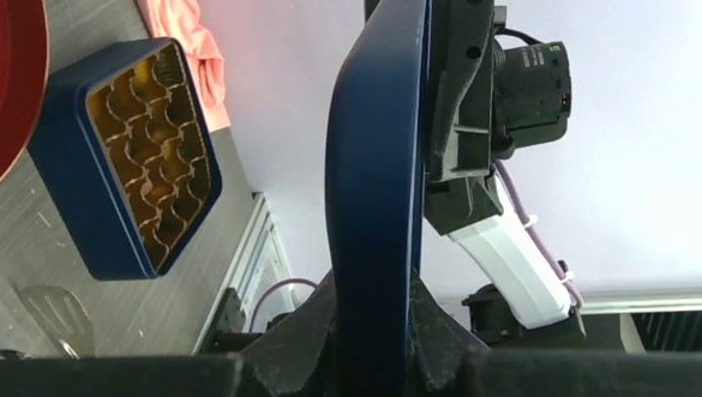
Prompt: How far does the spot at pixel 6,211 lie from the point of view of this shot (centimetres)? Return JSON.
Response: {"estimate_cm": 39.2}

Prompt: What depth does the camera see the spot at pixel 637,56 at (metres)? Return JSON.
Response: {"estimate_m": 0.701}

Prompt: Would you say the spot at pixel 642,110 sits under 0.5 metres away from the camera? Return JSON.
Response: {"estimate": false}

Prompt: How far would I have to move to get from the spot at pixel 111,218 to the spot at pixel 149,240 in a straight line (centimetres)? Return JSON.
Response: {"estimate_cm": 5.8}

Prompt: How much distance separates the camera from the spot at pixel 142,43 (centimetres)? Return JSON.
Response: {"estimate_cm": 51.1}

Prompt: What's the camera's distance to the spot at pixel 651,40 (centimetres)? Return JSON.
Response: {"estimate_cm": 68.7}

